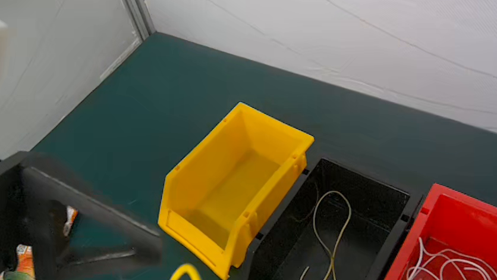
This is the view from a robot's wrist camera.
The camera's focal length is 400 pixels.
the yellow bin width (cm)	12.2
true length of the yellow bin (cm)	18.7
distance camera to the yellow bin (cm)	54.8
